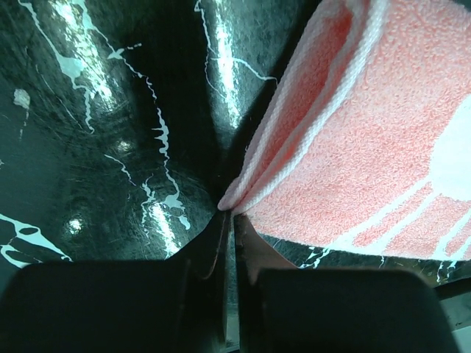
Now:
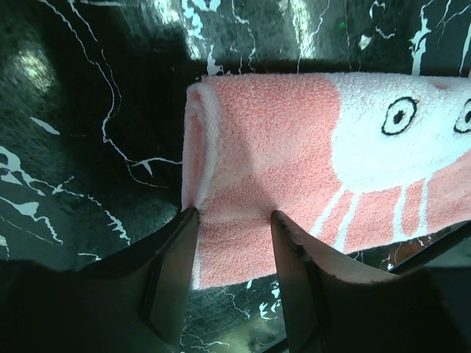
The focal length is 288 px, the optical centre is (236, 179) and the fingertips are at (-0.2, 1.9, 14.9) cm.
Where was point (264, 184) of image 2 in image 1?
[363, 144]
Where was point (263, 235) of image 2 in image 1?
[326, 205]
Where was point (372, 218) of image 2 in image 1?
[429, 227]
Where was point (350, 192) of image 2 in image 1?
[431, 187]
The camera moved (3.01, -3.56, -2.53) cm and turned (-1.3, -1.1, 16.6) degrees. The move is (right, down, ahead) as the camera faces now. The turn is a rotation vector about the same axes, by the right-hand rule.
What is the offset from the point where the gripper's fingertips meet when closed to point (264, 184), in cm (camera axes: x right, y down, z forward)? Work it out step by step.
Same point in image 1: (363, 144)
Lens distortion: small
With the camera's turn undone = (363, 144) rotated by (1.3, 1.1, -16.6) degrees = (354, 101)
Parallax in x = 354 - 264 = 90 px
Pixels from centre = 354 - 236 = 118 px
Depth = (focal length * move right - pixels from centre * move ahead) / parallax = (288 * 3.01 - 118 * (-2.53)) / 90 = (866.88 - (-298.54)) / 90 = 1165.42 / 90 = 12.9 cm
Right of the camera = (x - centre x) * depth / focal length = (264 - 236) * 12.9 / 288 = 1.3 cm
Down from the camera = (y - centre y) * depth / focal length = (184 - 179) * 12.9 / 288 = 0.2 cm
Offset = (right, down, depth) - fingertips = (1.3, 0.2, 12.9) - (-0.2, 1.9, 14.9) = (1.5, -1.7, -2.0) cm
Between the fingers? no
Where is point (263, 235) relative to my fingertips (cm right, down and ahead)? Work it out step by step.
Same point in image 1: (326, 205)
Lens distortion: small
With the camera's turn undone = (326, 205) rotated by (1.3, 1.1, -16.6) degrees = (335, 171)
Parallax in x = 335 - 263 = 72 px
Pixels from centre = 335 - 236 = 99 px
Depth = (focal length * move right - pixels from centre * move ahead) / parallax = (288 * 3.01 - 99 * (-2.53)) / 72 = (866.88 - (-250.47)) / 72 = 1117.35 / 72 = 15.5 cm
Right of the camera = (x - centre x) * depth / focal length = (263 - 236) * 15.5 / 288 = 1.5 cm
Down from the camera = (y - centre y) * depth / focal length = (235 - 179) * 15.5 / 288 = 3.0 cm
Offset = (right, down, depth) - fingertips = (1.5, 3.0, 15.5) - (-0.2, 1.9, 14.9) = (1.7, 1.1, 0.6) cm
Between the fingers? maybe
